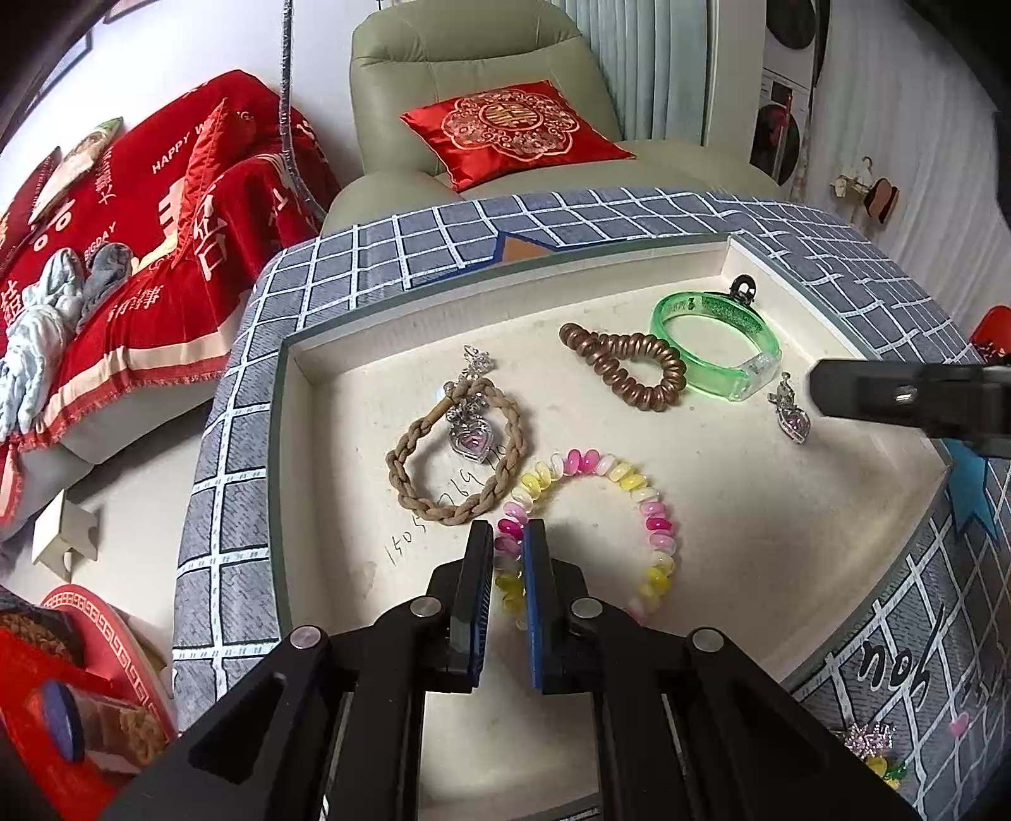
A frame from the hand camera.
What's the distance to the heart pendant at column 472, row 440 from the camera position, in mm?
In camera coordinates, the heart pendant at column 472, row 440 has a depth of 157 mm.
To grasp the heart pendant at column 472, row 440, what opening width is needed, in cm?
The heart pendant at column 472, row 440 is approximately 1.9 cm in width.
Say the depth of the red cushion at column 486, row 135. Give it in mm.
The depth of the red cushion at column 486, row 135 is 648 mm.
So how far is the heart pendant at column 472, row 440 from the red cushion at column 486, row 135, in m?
Measured in 3D, the distance from the heart pendant at column 472, row 440 to the red cushion at column 486, row 135 is 0.799 m.
